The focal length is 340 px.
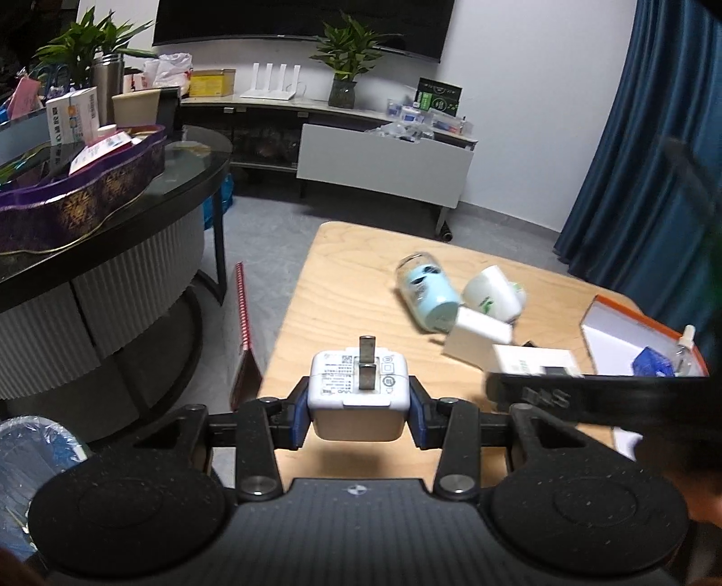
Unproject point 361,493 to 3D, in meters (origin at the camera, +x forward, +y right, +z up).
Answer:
(0.058, 0.000, -0.035)

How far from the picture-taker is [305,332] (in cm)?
24.9

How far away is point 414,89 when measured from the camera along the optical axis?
1.084 meters

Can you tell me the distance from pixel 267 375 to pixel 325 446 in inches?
2.46

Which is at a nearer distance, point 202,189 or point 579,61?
point 202,189

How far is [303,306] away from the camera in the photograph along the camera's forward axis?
27.1 centimetres

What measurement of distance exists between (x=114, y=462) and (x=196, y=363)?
0.598 metres

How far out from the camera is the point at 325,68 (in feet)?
3.382

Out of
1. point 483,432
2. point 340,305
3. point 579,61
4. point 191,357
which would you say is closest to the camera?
point 483,432

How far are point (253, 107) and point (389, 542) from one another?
118.0 cm

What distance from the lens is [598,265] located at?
43.12 inches

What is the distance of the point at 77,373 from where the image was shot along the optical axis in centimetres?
28.1

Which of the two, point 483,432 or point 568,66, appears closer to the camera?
point 483,432

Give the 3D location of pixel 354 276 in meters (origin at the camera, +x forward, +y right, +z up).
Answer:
(0.318, -0.009, 0.032)

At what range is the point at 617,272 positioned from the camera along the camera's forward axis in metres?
1.018

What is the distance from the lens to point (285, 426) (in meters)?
0.097

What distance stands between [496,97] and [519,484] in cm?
141.6

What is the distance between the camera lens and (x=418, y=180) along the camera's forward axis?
97.2 centimetres

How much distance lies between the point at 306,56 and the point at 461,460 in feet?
4.524

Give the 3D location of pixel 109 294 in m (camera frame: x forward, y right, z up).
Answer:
(0.295, -0.281, 0.017)

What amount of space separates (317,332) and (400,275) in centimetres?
8.8

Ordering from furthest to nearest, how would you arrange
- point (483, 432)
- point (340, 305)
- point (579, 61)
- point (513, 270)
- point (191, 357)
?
point (579, 61), point (191, 357), point (513, 270), point (340, 305), point (483, 432)
